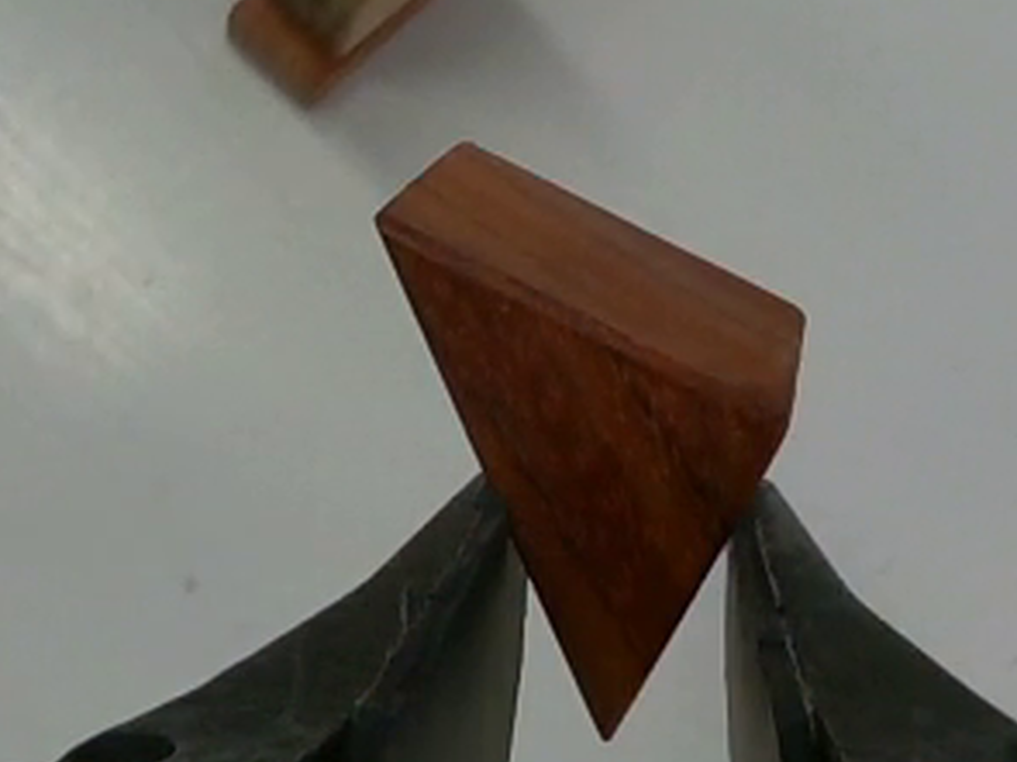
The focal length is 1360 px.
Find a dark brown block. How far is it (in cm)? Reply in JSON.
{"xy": [618, 370], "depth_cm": 12.2}
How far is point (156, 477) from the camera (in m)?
0.325
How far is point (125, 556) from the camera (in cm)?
31.8
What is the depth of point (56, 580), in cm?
31.2
